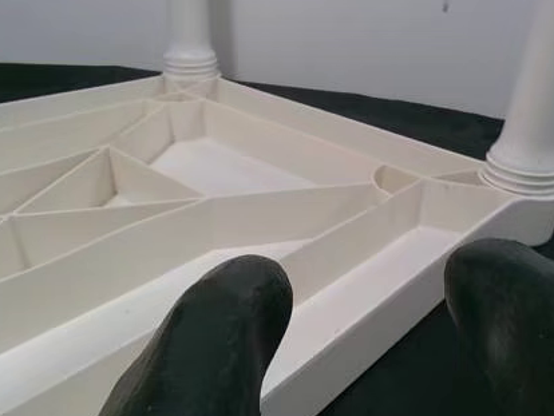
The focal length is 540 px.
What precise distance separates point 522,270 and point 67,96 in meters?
0.40

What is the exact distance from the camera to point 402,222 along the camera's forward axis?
0.32 metres

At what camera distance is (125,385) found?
70mm

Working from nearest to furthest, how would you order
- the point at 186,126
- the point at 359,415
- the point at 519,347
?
the point at 519,347
the point at 359,415
the point at 186,126

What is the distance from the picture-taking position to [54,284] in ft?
0.80

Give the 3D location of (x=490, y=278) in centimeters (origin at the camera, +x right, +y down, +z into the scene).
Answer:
(3.3, 1.1, 8.2)

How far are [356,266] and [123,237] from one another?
121 millimetres

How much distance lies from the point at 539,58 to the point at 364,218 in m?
0.14

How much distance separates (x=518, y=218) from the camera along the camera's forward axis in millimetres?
307

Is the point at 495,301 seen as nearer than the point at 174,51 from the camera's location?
Yes

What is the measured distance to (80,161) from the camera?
34.9 cm

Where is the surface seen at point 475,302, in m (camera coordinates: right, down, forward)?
(0.032, 0.015, 0.085)

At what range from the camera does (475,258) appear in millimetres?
89

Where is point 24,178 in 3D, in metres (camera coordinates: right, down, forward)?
(-0.145, -0.017, 0.327)

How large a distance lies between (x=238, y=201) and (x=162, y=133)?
17.6 cm

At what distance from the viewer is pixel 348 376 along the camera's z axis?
0.724 feet

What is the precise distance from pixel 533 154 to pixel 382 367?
164 mm

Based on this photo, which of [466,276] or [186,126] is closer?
[466,276]

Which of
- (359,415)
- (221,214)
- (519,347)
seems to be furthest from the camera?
(221,214)

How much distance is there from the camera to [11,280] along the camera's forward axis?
0.761 feet

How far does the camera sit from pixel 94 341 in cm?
24.2

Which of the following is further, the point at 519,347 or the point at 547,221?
the point at 547,221

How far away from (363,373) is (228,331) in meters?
0.18
